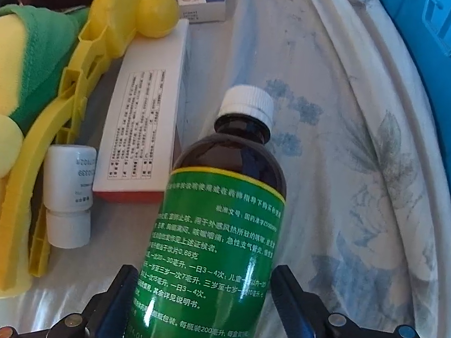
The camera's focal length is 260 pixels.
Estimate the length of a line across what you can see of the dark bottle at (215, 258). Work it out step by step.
Real span ≈ 4.9 cm
Opposite edges: (151, 240), (269, 275)
Span in the image = √((269 - 151)² + (275 - 240)²) = 123 px
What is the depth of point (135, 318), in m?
0.088
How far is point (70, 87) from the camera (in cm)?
11.4
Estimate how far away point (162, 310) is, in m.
0.083
